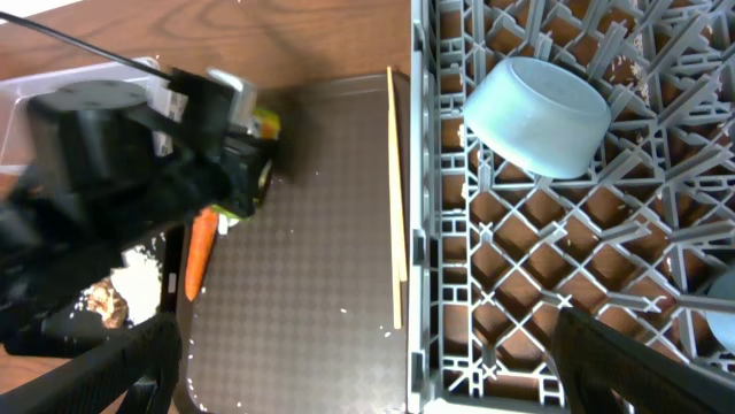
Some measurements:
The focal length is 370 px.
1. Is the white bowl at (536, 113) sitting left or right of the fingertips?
Right.
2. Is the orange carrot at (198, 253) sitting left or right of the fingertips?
Left.
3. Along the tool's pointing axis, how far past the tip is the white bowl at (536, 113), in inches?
7.9 in.
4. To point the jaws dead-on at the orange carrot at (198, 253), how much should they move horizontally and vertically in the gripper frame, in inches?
8.1 in left, 6.8 in down.
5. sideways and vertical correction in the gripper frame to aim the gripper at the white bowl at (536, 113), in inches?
4.9 in right, 0.8 in up.
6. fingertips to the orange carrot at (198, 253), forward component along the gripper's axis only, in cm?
31.8 cm.
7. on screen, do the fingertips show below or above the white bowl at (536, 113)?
Below.
